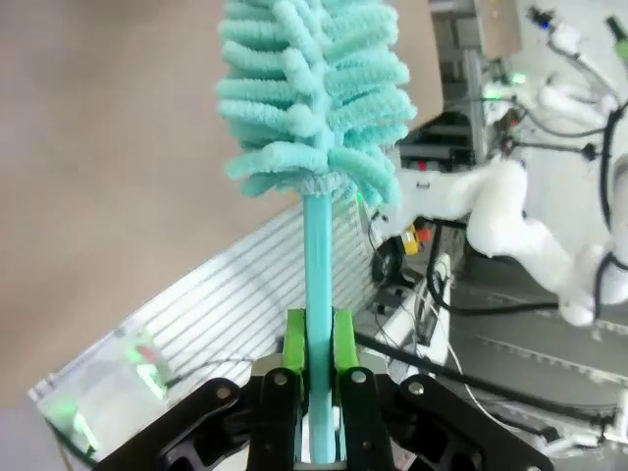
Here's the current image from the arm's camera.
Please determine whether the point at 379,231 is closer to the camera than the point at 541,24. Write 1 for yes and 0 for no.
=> 1
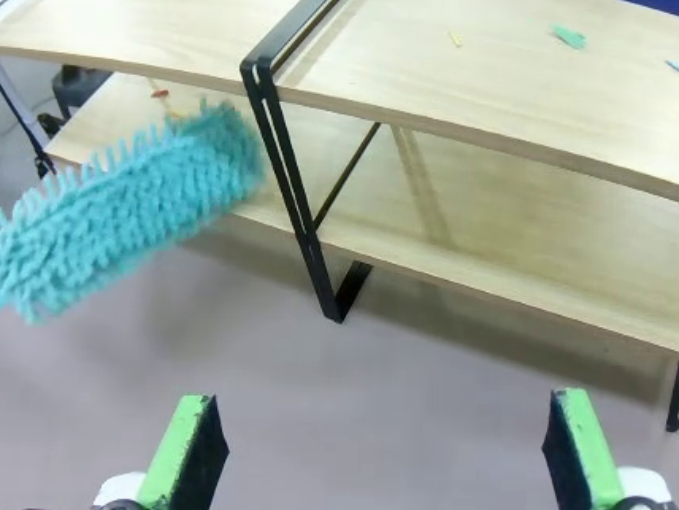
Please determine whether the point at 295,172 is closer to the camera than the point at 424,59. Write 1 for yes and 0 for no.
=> 0
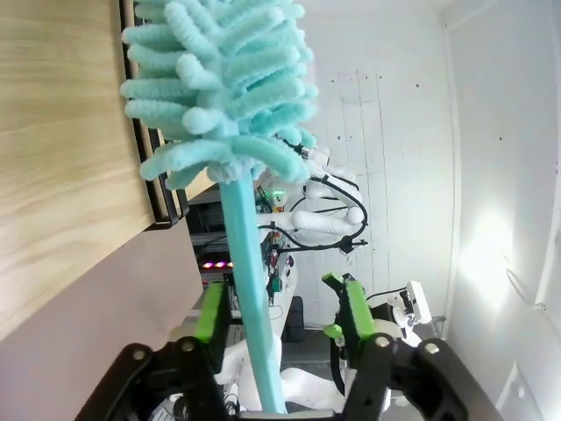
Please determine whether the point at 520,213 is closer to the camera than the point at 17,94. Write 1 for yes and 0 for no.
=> 0
